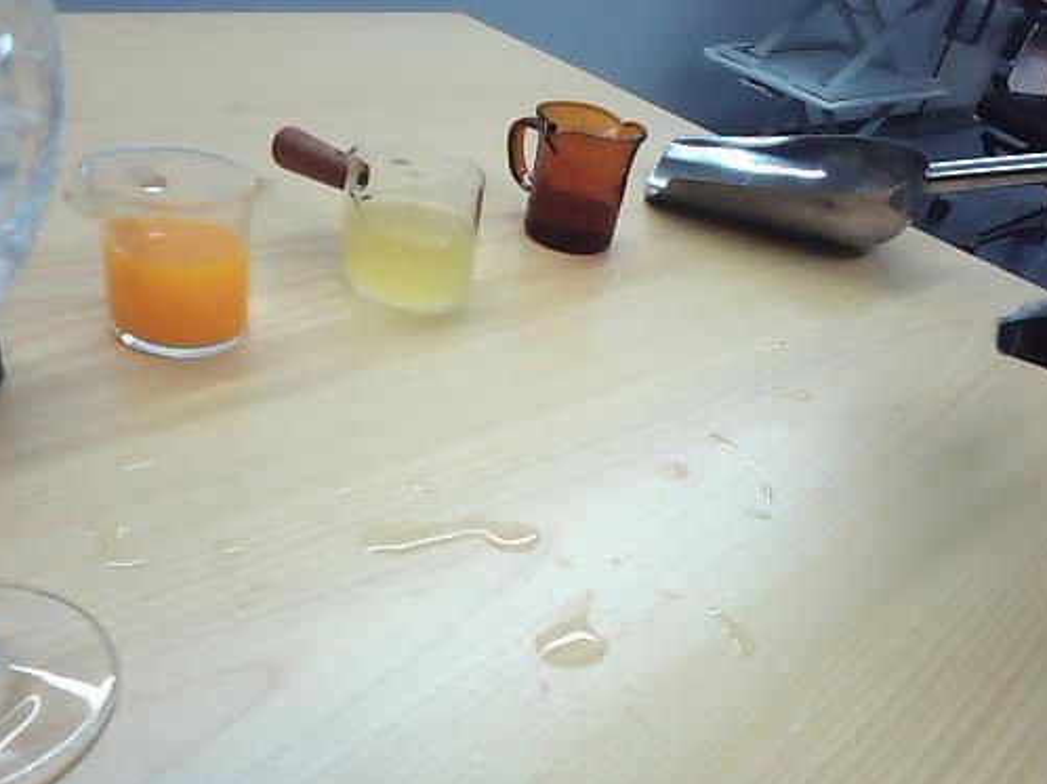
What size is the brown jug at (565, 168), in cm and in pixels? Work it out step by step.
Physical size ≈ 8.0 cm
Endpoints: (541, 244), (587, 104)
Apparent size = √((587 − 541)² + (244 − 104)²) = 147 px
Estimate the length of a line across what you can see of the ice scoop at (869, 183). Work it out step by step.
Physical size ≈ 7.2 cm
Endpoints: (865, 251), (872, 140)
Apparent size = √((872 − 865)² + (251 − 140)²) = 111 px
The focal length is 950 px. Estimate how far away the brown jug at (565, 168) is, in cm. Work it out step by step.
Distance = focal length × physical size / apparent size = 950 × 8.0 / 147 = 51.7 cm
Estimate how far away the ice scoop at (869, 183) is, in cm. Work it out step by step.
Distance = focal length × physical size / apparent size = 950 × 7.2 / 111 = 61.6 cm
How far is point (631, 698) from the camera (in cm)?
27.5
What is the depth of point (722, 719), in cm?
27.5
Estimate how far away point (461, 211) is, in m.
0.417
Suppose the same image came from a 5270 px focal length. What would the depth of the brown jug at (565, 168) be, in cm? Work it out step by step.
Distance = focal length × physical size / apparent size = 5270 × 8.0 / 147 = 286.8 cm
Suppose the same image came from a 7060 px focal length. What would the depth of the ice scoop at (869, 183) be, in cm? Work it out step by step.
Distance = focal length × physical size / apparent size = 7060 × 7.2 / 111 = 457.9 cm
